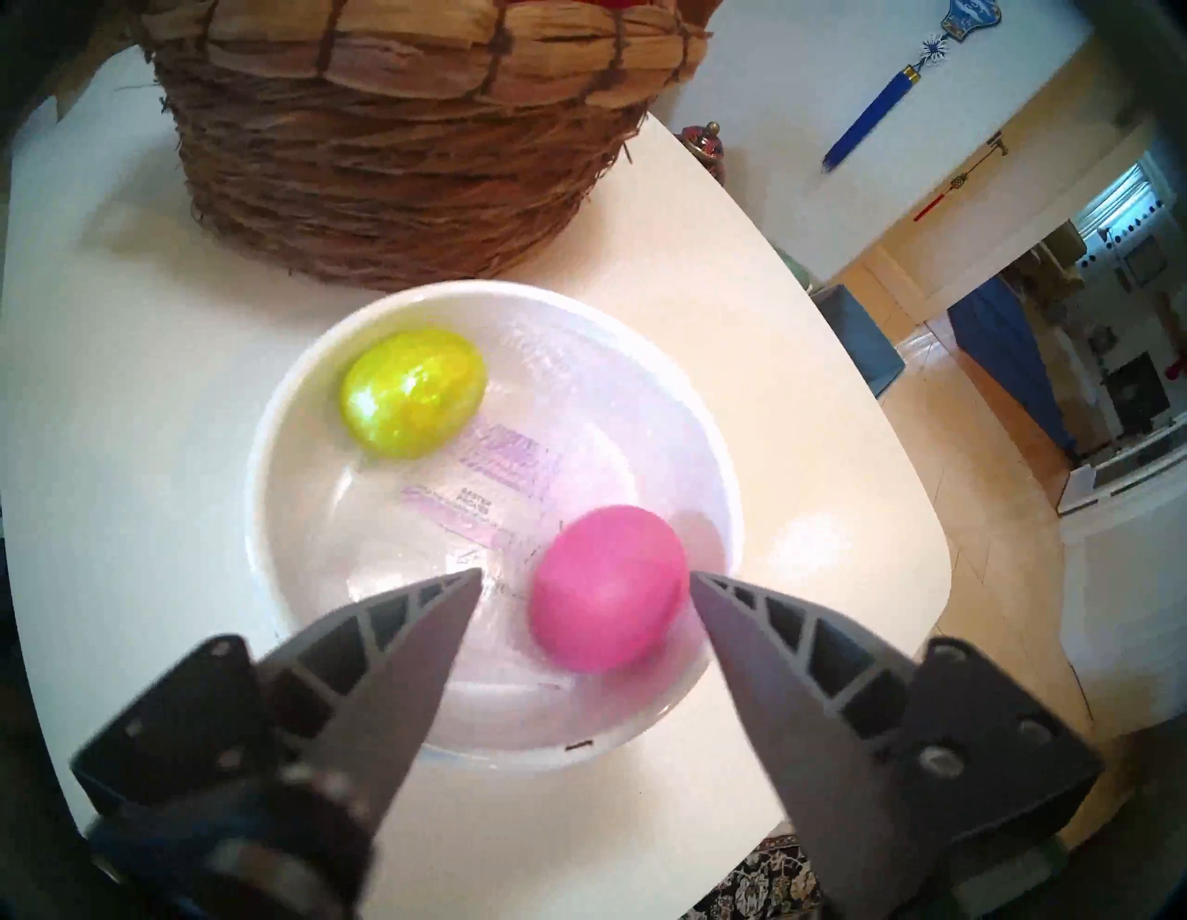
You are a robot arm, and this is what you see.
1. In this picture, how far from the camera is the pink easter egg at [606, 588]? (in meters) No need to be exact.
0.12m
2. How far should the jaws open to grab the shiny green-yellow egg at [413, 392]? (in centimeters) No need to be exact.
4cm
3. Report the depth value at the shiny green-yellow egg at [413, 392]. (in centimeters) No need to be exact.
12cm
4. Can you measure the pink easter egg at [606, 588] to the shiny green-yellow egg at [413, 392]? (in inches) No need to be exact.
3in
